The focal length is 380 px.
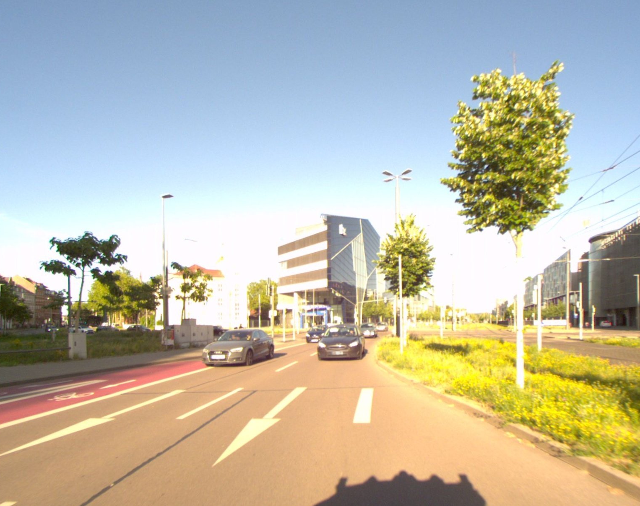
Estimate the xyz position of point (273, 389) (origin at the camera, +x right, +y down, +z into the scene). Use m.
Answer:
(-1.19, 3.45, 9.23)

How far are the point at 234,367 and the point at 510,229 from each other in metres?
11.0

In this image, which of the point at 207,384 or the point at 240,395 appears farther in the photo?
the point at 207,384

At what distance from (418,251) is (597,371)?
8.84 metres

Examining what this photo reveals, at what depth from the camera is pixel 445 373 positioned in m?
9.79

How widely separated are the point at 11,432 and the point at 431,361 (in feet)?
37.9

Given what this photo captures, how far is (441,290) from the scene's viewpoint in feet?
105

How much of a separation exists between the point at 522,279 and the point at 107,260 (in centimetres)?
1952

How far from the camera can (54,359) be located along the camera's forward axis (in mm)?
15469

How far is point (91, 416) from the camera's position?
7.03 meters

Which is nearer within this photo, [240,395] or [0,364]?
[240,395]

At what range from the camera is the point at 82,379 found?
12168 mm

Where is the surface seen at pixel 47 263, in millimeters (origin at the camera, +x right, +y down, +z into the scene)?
(-13386, 587, 19181)

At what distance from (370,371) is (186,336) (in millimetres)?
14309

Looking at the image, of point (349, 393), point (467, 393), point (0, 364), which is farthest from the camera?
point (0, 364)

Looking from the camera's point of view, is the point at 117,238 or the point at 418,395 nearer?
the point at 418,395

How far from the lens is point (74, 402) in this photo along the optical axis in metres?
8.40

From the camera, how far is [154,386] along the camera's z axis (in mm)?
10323

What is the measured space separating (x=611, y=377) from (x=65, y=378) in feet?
53.6

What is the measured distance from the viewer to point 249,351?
14.1m

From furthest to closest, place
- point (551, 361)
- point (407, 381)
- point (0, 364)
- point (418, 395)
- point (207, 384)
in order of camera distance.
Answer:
1. point (0, 364)
2. point (551, 361)
3. point (207, 384)
4. point (407, 381)
5. point (418, 395)

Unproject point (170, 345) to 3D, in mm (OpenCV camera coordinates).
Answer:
(-8272, 5116, 20698)

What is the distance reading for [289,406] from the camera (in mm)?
7314
